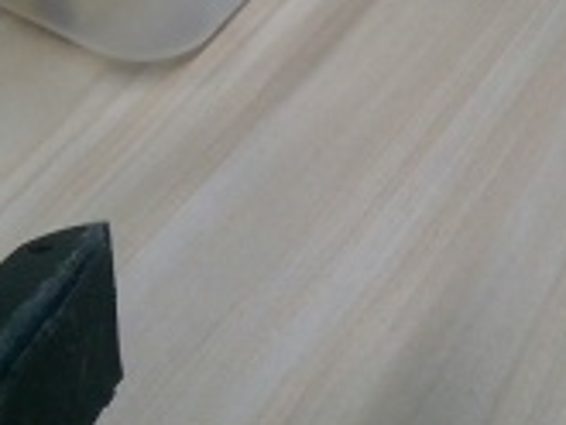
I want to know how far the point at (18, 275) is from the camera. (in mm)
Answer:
Around 81 mm
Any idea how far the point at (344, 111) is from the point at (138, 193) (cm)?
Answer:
Around 5.8 cm
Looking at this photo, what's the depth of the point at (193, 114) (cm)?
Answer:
Around 19.3 cm
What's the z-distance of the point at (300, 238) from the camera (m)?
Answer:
Around 0.174 m
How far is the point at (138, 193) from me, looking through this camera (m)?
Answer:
Around 0.179 m
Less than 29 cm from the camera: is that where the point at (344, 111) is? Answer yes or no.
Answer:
Yes
